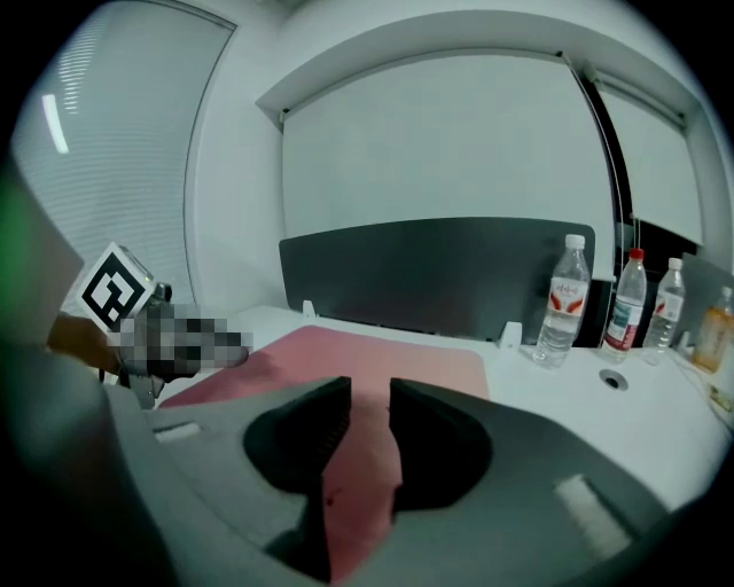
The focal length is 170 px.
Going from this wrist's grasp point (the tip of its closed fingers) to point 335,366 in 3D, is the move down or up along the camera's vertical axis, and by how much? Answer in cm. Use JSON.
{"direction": "down", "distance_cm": 8.0}

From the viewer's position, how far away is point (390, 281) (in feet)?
1.240

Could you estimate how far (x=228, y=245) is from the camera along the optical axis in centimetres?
56.2

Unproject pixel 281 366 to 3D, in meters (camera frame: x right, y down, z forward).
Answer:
(-0.165, 0.140, 0.291)

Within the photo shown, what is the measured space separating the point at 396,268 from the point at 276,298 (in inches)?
26.19

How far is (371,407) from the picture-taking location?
203 millimetres

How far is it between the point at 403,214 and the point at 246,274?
662 mm

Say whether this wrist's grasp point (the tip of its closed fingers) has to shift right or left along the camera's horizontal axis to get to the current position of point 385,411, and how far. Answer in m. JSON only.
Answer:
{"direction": "right", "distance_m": 0.028}

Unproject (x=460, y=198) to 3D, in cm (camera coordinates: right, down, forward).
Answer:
(25.9, -26.5, 42.4)

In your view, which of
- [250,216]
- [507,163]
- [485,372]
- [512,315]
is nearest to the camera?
[485,372]

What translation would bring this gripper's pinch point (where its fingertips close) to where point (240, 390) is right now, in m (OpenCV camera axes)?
(-0.204, 0.108, 0.115)

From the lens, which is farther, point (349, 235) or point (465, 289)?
point (349, 235)

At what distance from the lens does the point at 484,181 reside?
38.1 cm

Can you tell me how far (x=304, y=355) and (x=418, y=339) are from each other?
0.242m

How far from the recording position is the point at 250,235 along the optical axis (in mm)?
638

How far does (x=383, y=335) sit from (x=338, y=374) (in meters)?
0.154

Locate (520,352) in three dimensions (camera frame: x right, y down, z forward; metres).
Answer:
(0.300, 0.121, 0.269)

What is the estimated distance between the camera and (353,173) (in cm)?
53.7

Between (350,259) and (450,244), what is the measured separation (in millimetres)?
226

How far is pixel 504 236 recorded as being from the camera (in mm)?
254

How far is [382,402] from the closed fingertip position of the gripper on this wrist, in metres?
0.143

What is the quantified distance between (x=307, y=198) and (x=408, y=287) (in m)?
0.581

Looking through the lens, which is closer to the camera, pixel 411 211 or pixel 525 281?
pixel 525 281

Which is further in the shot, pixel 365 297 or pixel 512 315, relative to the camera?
pixel 365 297

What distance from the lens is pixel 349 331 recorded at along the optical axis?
0.421 m

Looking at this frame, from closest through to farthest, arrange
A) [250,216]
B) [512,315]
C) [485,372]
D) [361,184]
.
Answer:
1. [485,372]
2. [512,315]
3. [361,184]
4. [250,216]

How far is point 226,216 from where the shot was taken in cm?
53.4
